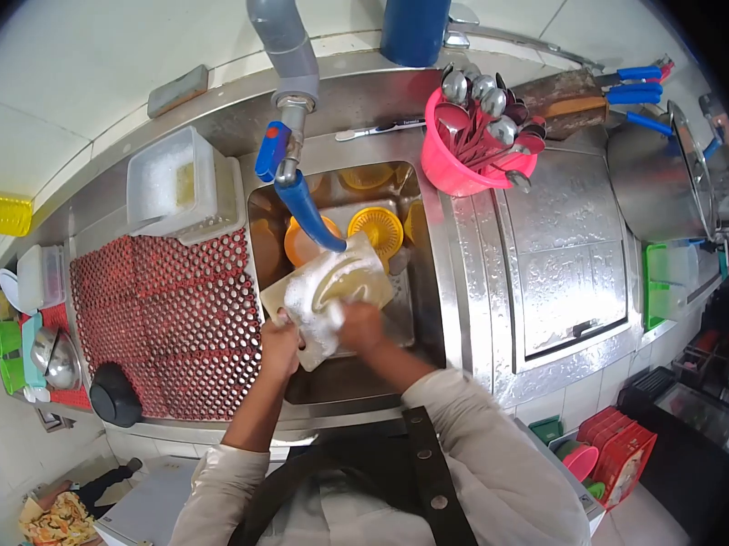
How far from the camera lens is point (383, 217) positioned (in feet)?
2.334

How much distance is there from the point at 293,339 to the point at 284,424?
0.235m

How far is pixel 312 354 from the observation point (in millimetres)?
426

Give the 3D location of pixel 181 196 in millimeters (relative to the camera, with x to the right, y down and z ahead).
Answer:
(-265, -121, 338)

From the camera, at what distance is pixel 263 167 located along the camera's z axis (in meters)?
0.139

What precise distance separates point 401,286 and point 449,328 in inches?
10.75

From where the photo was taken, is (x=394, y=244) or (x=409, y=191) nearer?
(x=409, y=191)

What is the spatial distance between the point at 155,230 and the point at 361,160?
35.7 cm

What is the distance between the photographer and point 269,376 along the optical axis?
1.124 ft

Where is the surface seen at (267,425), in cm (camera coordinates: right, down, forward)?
(-13.1, 21.1, 32.9)

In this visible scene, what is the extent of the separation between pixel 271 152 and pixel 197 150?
0.254 meters

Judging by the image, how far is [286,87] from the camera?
15.2 centimetres

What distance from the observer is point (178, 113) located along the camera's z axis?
11.40 inches

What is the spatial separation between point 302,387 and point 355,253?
0.288 m

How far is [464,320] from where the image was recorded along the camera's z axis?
45.9 centimetres

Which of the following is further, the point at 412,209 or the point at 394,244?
the point at 394,244

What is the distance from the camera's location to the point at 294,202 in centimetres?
18.5

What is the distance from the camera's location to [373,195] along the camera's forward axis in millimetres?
713

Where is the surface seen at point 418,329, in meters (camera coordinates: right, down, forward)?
(0.143, 0.147, 0.713)

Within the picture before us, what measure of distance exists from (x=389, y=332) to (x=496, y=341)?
1.132 feet
